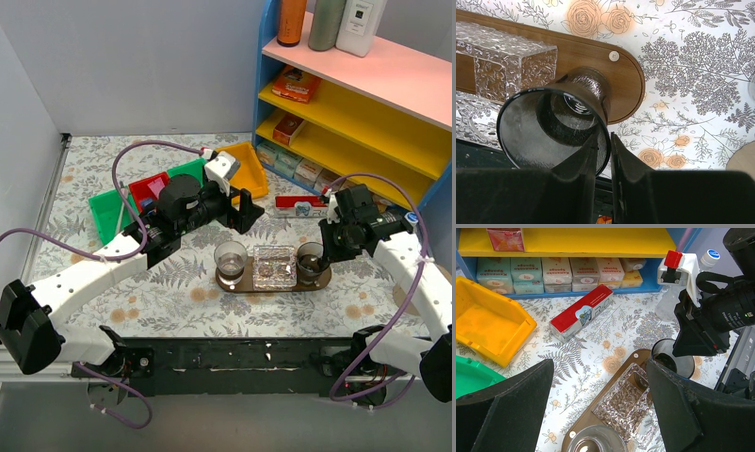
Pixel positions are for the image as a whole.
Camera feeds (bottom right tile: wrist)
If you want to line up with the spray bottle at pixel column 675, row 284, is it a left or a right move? right
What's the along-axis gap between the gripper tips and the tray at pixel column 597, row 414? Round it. approx. 4 cm
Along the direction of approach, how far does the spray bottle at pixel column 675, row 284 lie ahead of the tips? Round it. approx. 13 cm
